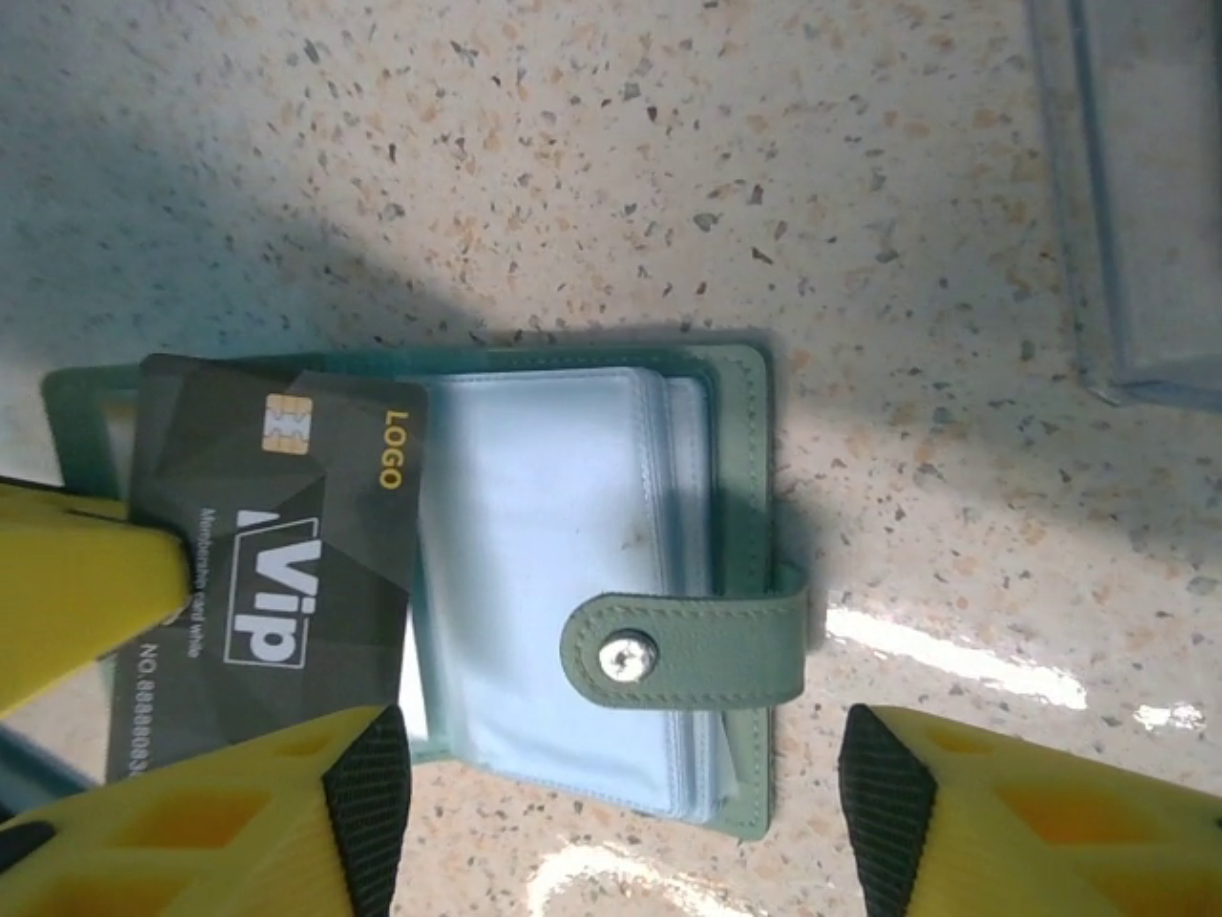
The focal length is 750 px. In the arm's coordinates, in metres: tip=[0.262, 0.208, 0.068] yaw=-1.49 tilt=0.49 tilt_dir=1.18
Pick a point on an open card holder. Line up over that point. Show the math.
Open card holder: pixel (736, 478)
Going straight down, the gripper lands at: (717, 625)
Error right in the image ≈ -0.003 m
Error up in the image ≈ 0.020 m
Image right, in the arm's axes = (cos(yaw), sin(yaw)) = (cos(-1.49), sin(-1.49)) = (0.081, -0.997)
Image up, in the arm's axes = (-sin(yaw), cos(yaw)) = (0.997, 0.081)
Move = error right × image right + error up × image up = -0.003 × (0.081, -0.997) + 0.020 × (0.997, 0.081) = (0.020, 0.005) m
Target = tip + move = (0.262, 0.208) + (0.020, 0.005) = (0.282, 0.213) m
Length of the move = √(0.020² + 0.005²) = 0.021 m
Already lined up (within 0.02 m)? 0.021 ≥ 0.02, so no
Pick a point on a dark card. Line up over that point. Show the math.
Dark card: pixel (285, 543)
Going straight down, the gripper lands at: (717, 625)
Error right in the image ≈ -0.082 m
Error up in the image ≈ 0.009 m
Image right, in the arm's axes = (cos(yaw), sin(yaw)) = (cos(-1.49), sin(-1.49)) = (0.081, -0.997)
Image up, in the arm's axes = (-sin(yaw), cos(yaw)) = (0.997, 0.081)
Move = error right × image right + error up × image up = -0.082 × (0.081, -0.997) + 0.009 × (0.997, 0.081) = (0.002, 0.082) m
Target = tip + move = (0.262, 0.208) + (0.002, 0.082) = (0.264, 0.290) m
Length of the move = √(0.002² + 0.082²) = 0.082 m
Already lined up (within 0.02 m)? 0.082 ≥ 0.02, so no
